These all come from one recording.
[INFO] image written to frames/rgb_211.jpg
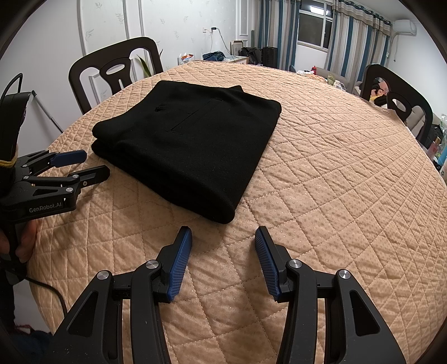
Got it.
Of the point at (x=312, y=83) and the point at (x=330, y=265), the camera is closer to the point at (x=330, y=265).
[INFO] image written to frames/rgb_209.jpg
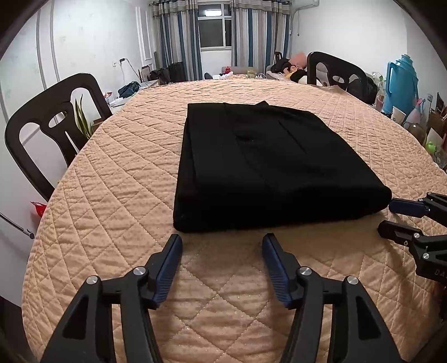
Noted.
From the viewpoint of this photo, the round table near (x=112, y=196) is 0.161 m away.
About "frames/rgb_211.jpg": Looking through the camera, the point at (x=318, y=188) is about 0.151 m away.
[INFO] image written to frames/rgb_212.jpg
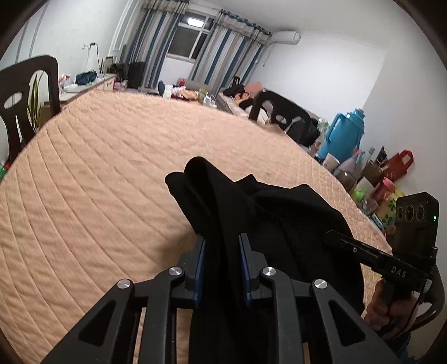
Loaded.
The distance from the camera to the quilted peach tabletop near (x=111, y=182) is 0.199 m.
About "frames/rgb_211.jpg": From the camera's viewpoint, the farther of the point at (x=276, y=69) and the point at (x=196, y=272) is the point at (x=276, y=69).
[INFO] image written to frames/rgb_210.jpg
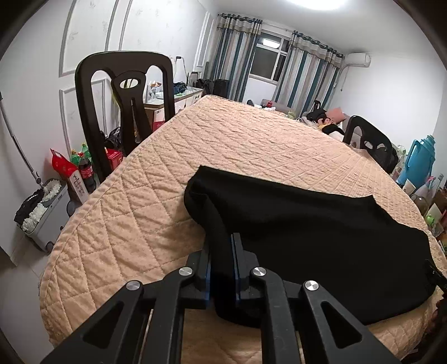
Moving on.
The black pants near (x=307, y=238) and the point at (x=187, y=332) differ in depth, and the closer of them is the point at (x=187, y=332).
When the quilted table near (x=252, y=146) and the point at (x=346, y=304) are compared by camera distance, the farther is the quilted table near (x=252, y=146).
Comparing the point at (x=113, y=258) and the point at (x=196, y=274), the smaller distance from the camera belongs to the point at (x=196, y=274).
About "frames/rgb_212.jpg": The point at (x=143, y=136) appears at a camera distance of 0.305 m.
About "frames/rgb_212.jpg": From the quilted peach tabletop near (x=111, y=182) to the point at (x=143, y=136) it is 0.144 m.
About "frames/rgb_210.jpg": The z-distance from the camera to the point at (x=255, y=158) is 0.276 m.
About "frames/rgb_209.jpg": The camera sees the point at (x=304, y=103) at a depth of 0.345 m.
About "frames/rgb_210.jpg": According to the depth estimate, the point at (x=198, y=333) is 0.082 m from the camera.
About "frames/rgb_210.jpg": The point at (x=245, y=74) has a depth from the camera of 3.424 m.
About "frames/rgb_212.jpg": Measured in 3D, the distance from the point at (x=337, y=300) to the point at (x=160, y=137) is 0.362 m.
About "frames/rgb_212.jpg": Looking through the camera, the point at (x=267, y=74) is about 3.227 m away.
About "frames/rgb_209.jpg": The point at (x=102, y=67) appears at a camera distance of 1.259 m.
